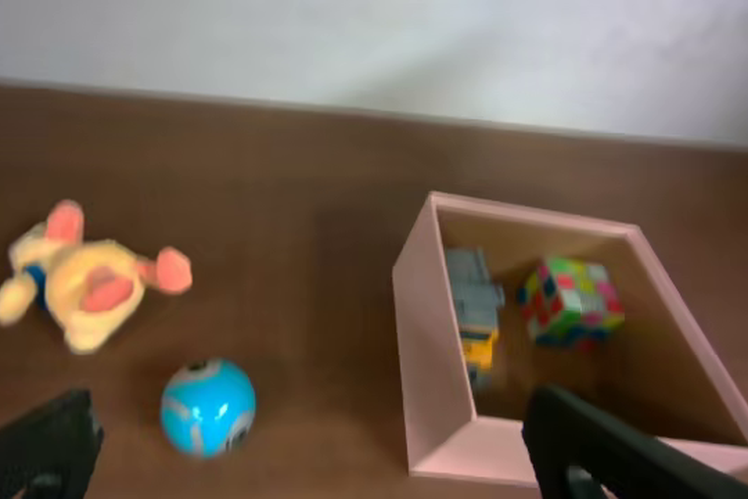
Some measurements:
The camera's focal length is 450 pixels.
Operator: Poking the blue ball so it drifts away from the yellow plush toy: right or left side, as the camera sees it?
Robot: left
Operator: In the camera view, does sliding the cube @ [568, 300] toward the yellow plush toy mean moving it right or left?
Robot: left
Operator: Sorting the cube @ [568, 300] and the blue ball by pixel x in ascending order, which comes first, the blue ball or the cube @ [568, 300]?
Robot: the blue ball
